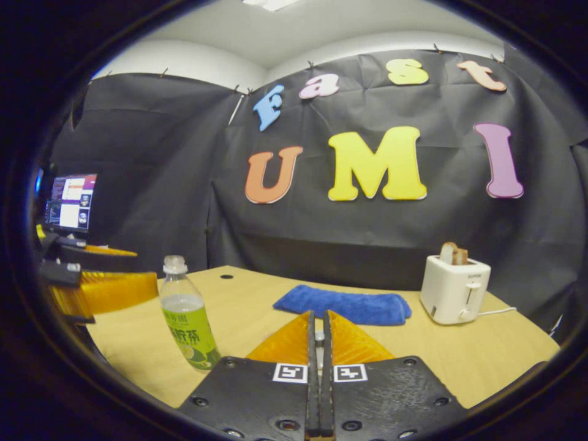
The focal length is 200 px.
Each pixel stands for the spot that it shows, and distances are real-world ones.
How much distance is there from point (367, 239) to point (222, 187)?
0.802m

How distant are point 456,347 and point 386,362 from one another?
35.3cm

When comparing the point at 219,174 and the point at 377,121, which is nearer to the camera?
the point at 377,121

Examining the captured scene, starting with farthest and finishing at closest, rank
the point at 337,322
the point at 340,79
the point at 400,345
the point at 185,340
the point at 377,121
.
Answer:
the point at 340,79 > the point at 377,121 > the point at 400,345 > the point at 185,340 > the point at 337,322

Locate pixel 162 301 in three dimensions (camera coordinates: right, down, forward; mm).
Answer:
(-158, 102, 172)

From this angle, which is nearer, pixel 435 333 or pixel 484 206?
pixel 435 333

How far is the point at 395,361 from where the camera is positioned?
5.8 cm

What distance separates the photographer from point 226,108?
114.9 cm

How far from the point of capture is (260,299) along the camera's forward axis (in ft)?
1.762

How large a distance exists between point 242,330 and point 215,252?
2.386 ft

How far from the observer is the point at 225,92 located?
1134 mm

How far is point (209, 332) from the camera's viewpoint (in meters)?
0.191

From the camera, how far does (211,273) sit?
0.769 m

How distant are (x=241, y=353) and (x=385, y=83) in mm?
1164

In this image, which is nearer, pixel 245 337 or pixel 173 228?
pixel 245 337

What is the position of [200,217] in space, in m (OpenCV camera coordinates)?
(-0.518, -0.019, 1.005)

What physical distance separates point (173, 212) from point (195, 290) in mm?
883

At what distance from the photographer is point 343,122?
0.718 m

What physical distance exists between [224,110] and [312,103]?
69.5 cm

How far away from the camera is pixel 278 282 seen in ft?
2.293

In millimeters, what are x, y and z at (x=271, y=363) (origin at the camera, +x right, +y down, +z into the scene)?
(-14, 75, 69)

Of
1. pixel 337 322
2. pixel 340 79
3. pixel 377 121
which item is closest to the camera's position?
pixel 337 322

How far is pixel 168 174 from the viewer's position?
2.914 ft
